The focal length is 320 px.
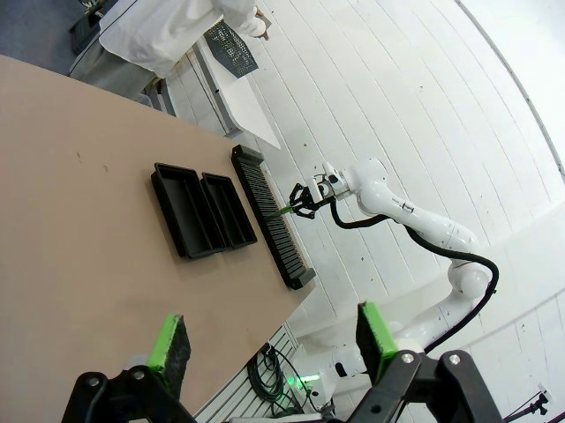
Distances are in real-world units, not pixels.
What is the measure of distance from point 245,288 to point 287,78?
1938mm

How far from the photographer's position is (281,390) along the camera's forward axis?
859mm

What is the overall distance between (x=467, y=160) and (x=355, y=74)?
98.2 centimetres

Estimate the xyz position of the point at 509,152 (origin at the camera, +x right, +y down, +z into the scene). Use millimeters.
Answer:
(1527, -423, 1721)

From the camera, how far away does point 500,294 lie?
167.6 centimetres

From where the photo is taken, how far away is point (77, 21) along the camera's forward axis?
1796mm

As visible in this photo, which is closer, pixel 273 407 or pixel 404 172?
pixel 273 407

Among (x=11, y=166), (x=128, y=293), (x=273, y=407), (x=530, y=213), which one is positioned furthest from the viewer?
(x=530, y=213)

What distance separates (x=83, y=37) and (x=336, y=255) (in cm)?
238.4

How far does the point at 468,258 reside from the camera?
769mm

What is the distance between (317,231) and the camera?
2138mm

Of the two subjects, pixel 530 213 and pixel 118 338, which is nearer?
pixel 118 338

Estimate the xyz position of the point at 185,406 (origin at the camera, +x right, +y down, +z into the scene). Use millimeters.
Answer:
(-137, 276, 389)

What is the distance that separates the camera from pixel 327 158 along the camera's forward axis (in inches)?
83.77

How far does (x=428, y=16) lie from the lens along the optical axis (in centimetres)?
188.1

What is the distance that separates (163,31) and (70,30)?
5.262 feet

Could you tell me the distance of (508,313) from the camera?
164.3 centimetres

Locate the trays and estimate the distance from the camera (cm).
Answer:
(185,210), 62.7 cm
